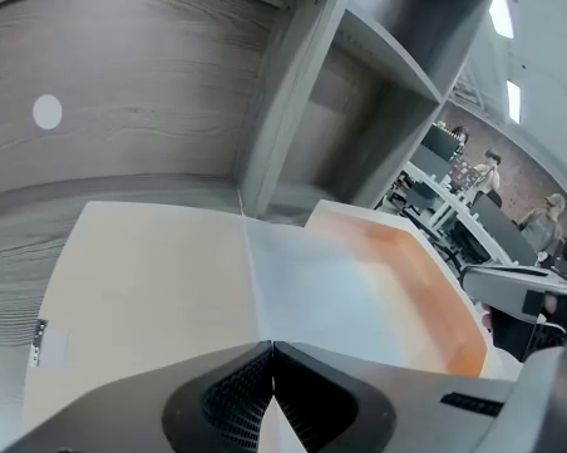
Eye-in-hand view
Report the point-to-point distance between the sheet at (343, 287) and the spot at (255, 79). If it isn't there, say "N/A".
326 millimetres
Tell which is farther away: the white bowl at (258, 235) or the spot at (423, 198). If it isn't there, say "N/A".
N/A
